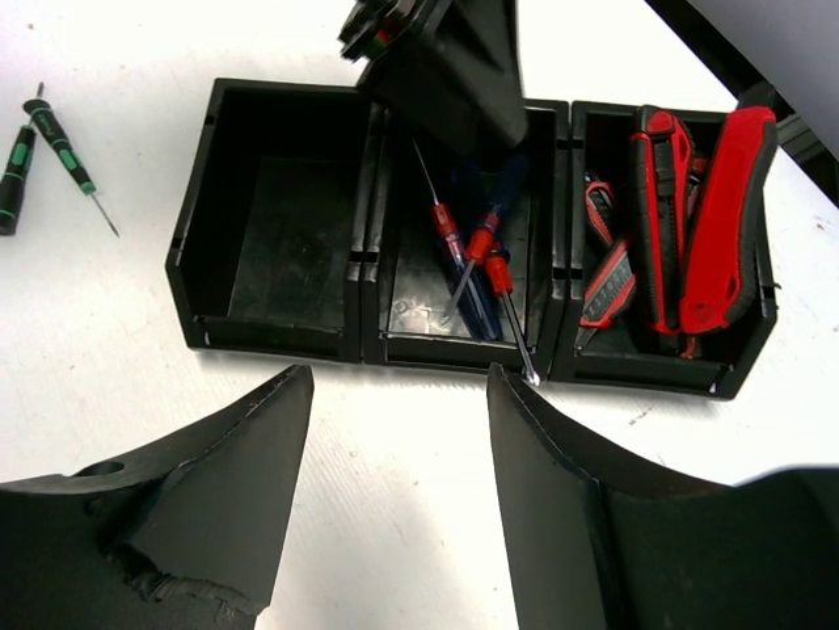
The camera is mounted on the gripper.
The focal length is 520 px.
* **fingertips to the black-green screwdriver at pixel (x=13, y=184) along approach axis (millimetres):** 260
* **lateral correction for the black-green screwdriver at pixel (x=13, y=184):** left
